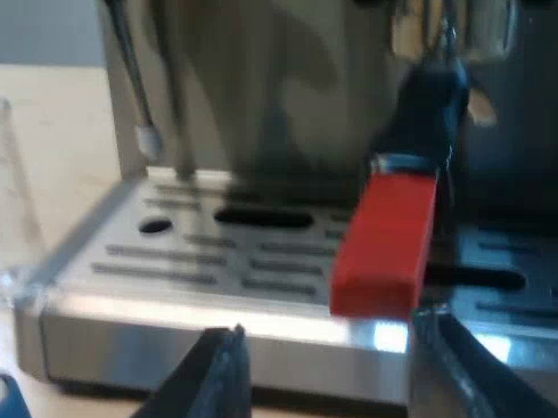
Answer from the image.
Q1. How far away does the metal holder at pixel column 453, row 22 sit from the point where this was shot in centimeters?
A1. 27.7 cm

Q2. Compare the depth of the spot at column 532, row 164 and the spot at column 508, row 47. Which is farther?
A2. The spot at column 532, row 164

Q3. Camera-to-spot at column 453, row 404 range in centimeters?
A3. 9.4 cm

Q4. is the spot at column 255, row 268 closer than 60 cm to the camera
(yes/no)
A4. Yes

Q5. What depth does the camera see the spot at column 43, row 277 at in centimeters?
A5. 35.8 cm

